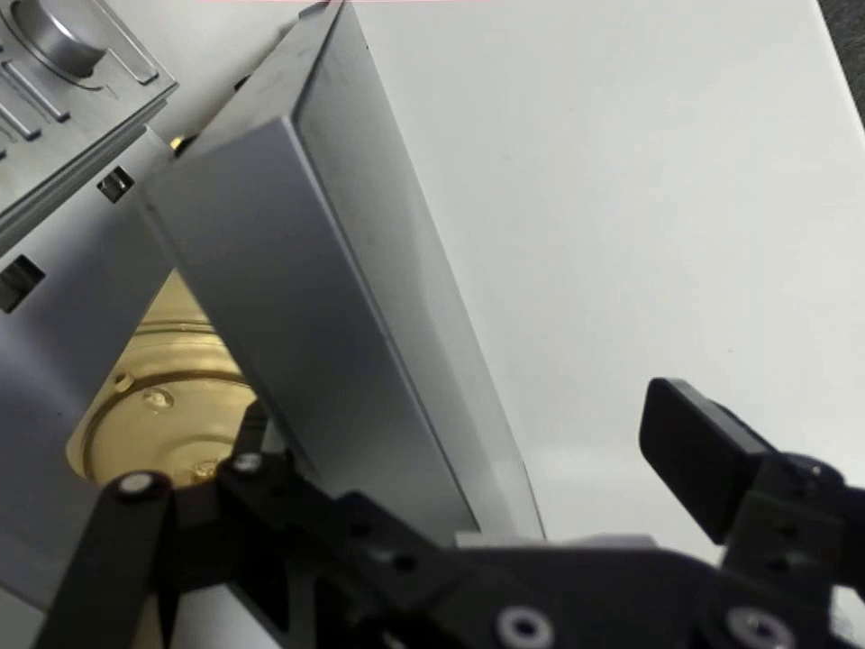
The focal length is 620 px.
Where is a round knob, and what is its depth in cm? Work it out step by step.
Position in the image: (61, 28)
Opposite edges: (28, 38), (106, 38)
Size in pixels = 106 - 28 = 78 px
Actual size: about 2.8 cm
Distance from the camera = focal length * actual size / size in pixels = 620 * 2.8 / 78 = 22.3 cm
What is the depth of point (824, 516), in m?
0.095
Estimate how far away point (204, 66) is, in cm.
31.7
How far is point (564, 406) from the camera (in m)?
0.432
